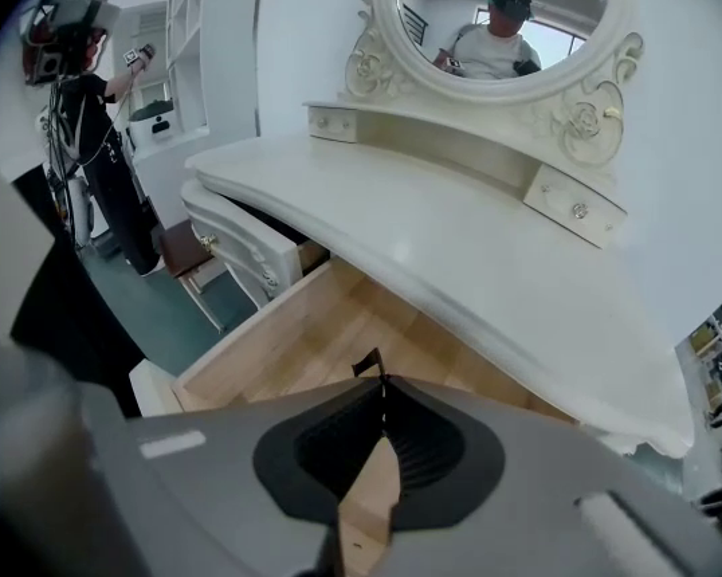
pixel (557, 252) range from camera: 18.4 centimeters
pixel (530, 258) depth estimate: 17.2 centimeters
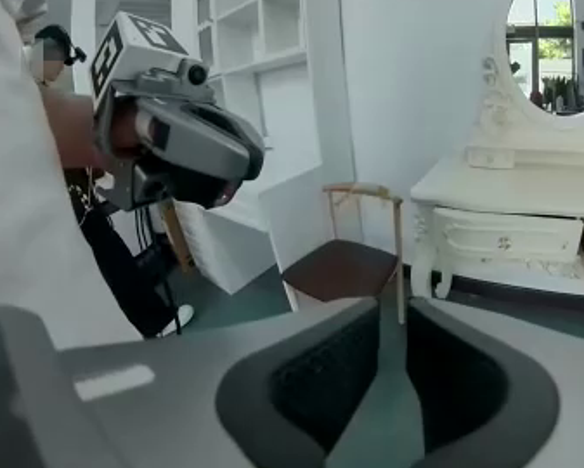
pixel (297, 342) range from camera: 8.0 centimeters
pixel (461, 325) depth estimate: 7.0 centimeters
